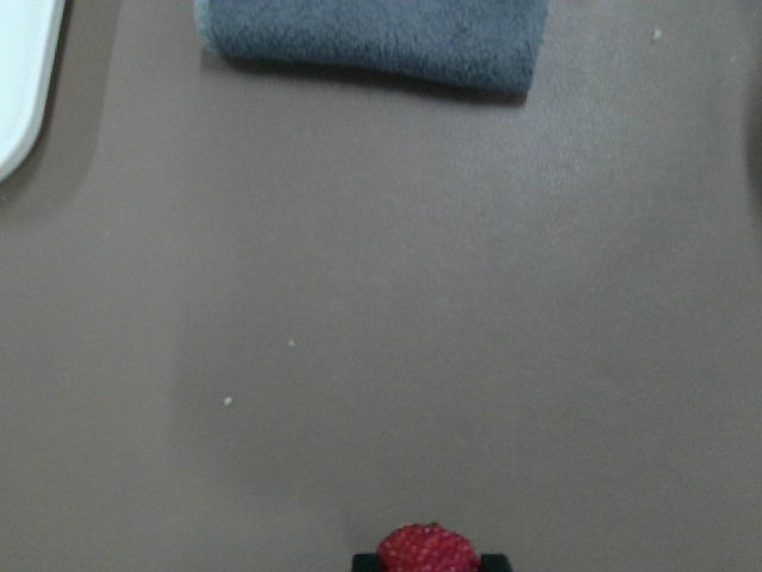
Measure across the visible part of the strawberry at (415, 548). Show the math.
Real span ≈ 2.5 cm
Edge pixels: (378, 548), (472, 548)
Span in pixels = 472 - 378 = 94 px
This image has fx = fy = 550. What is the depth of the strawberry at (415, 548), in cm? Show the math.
Distance from the camera = focal length × real span / span in pixels = 550 × 2.5 / 94 = 14.6 cm
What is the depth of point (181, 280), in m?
0.197
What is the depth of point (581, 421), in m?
0.175
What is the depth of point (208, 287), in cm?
19.6
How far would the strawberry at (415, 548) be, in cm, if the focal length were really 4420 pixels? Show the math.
Distance from the camera = focal length × real span / span in pixels = 4420 × 2.5 / 94 = 117.6 cm
